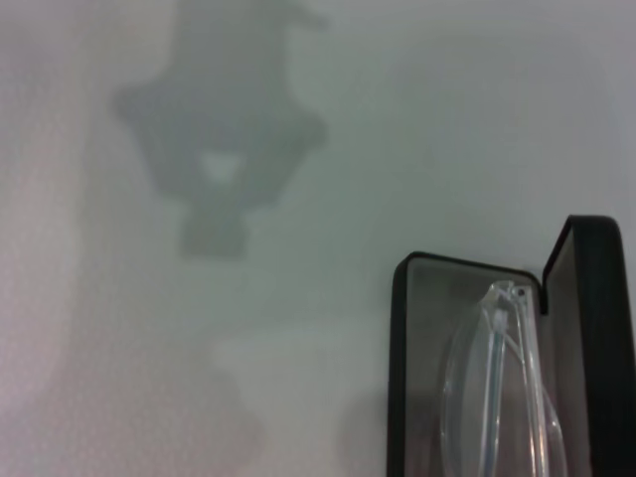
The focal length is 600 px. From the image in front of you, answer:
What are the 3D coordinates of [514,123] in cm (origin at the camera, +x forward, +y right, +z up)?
(32.0, 10.0, 6.2)

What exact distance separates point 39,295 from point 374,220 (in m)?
0.14

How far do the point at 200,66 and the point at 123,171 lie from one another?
0.06 metres

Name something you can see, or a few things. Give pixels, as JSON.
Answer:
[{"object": "glasses", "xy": [502, 398]}]

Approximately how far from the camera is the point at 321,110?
28.6cm

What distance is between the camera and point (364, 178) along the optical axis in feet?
0.92

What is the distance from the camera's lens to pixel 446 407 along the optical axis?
244 mm

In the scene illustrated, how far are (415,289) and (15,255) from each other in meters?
0.16

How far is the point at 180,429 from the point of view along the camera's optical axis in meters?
0.22

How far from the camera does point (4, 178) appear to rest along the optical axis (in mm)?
233

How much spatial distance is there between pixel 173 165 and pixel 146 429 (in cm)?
10.7

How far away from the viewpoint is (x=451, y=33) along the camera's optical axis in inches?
13.00

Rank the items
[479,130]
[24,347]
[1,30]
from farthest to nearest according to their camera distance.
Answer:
[479,130], [1,30], [24,347]

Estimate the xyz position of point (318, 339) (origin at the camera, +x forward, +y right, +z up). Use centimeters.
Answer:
(24.6, -0.2, -4.1)

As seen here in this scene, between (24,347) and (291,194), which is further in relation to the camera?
(291,194)

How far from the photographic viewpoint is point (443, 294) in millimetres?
261

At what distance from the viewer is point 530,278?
10.82 inches

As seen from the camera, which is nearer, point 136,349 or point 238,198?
point 136,349
